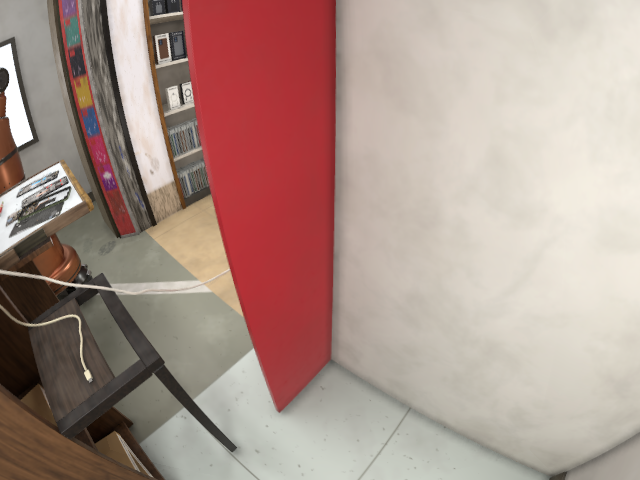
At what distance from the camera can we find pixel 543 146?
351 millimetres

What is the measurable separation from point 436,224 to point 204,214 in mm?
1661

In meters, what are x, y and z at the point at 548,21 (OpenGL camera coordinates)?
(0.298, 0.285, -0.254)

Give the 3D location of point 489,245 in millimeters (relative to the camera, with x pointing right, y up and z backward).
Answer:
(298, -10, -490)

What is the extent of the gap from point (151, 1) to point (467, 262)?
2001 mm

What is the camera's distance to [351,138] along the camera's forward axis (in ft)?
1.872

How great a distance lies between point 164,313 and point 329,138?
1127 mm

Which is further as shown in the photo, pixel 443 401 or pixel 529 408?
pixel 443 401

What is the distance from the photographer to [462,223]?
1.663 ft

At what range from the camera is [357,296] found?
0.806m

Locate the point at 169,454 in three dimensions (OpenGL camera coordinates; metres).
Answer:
(-0.500, -0.712, -0.773)

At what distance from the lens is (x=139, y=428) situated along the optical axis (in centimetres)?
83.0

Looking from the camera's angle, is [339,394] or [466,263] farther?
[339,394]

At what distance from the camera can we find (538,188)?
38.5 cm

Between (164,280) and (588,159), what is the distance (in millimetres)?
1643

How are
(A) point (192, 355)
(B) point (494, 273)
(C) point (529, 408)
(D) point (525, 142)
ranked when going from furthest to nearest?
(A) point (192, 355) → (C) point (529, 408) → (B) point (494, 273) → (D) point (525, 142)

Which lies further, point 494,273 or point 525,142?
point 494,273

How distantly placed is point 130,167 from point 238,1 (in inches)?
62.47

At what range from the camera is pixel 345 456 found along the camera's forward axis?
805 millimetres

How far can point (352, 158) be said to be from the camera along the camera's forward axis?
0.594 metres

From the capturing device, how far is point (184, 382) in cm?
100.1

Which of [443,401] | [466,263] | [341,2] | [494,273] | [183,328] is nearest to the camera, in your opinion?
[341,2]

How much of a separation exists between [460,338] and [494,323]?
0.105m
